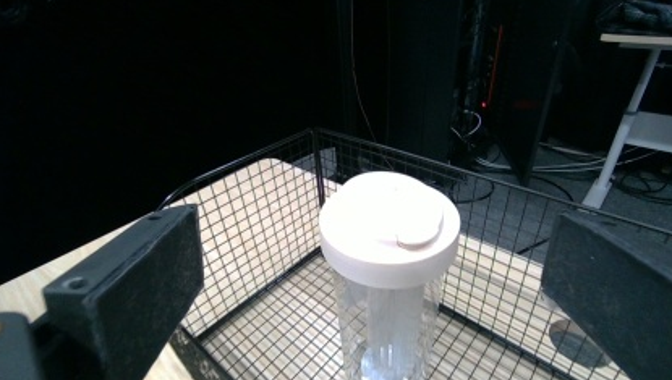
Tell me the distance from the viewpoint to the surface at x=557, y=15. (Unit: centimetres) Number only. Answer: 123.9
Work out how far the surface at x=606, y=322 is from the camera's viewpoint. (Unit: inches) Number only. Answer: 2.8
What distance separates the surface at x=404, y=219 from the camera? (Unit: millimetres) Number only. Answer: 190
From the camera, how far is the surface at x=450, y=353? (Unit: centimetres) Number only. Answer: 31.9
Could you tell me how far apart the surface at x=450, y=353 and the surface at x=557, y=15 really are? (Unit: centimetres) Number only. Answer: 138.1
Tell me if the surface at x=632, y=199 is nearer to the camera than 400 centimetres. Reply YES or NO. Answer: YES
